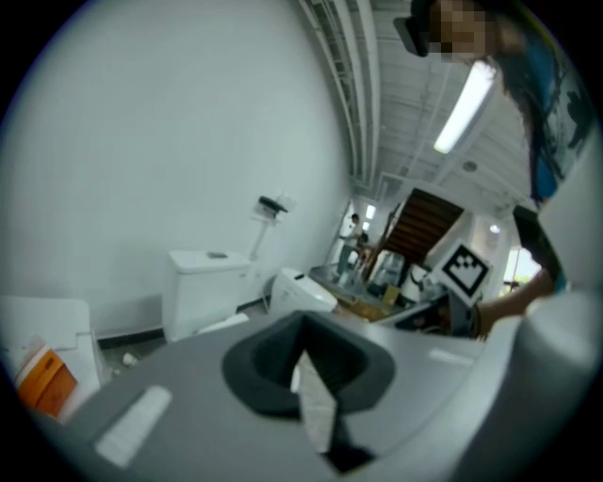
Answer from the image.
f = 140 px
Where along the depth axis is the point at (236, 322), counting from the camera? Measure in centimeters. 60.0cm.
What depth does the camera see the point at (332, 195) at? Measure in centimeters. 230.8cm.
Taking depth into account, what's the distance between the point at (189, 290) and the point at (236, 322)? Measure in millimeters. 313mm.
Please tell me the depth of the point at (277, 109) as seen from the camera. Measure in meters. 0.754m.
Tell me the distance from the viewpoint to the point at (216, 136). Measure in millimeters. 542mm.
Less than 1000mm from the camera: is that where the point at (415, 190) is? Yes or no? No.
